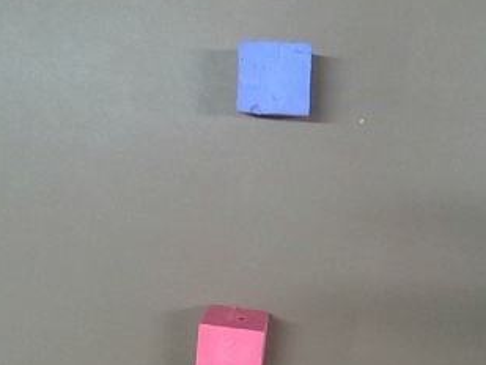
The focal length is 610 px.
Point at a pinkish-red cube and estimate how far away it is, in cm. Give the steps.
Location: (233, 348)
Endpoints: (197, 343), (265, 353)
Size in the image = √((265 - 197)² + (353 - 343)²) = 69 px
Physical size ≈ 6.3 cm
Distance from the camera = focal length × physical size / size in the image = 610 × 6.3 / 69 = 55.7 cm
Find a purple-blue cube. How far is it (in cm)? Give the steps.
Location: (274, 77)
Endpoints: (237, 77), (312, 81)
Size in the image = √((312 - 237)² + (81 - 77)²) = 75 px
Physical size ≈ 6.3 cm
Distance from the camera = focal length × physical size / size in the image = 610 × 6.3 / 75 = 51.2 cm
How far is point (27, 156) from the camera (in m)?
0.58
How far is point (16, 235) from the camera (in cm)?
59.7
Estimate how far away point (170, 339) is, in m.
0.61
